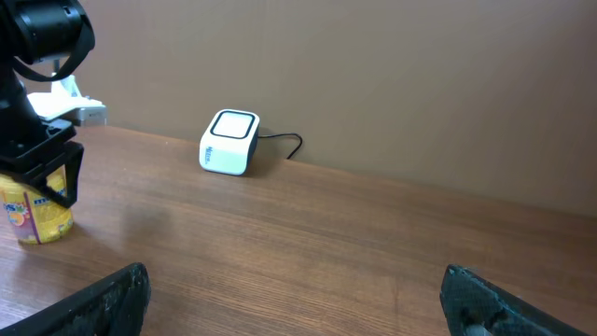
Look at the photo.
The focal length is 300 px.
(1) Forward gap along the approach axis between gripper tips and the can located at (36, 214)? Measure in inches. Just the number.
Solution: 7.9
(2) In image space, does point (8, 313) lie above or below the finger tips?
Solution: below
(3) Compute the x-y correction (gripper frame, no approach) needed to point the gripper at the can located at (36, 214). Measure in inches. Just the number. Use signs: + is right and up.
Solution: (-11.1, -4.4)
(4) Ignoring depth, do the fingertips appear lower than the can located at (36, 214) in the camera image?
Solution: yes
